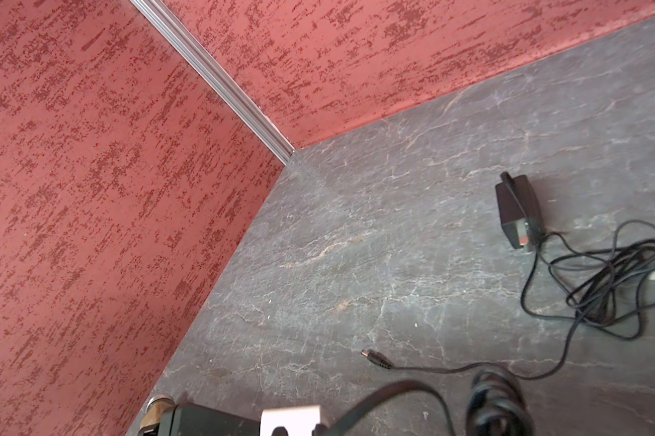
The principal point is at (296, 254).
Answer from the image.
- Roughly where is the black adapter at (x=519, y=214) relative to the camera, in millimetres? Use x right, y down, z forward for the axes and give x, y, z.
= (187, -29, 280)
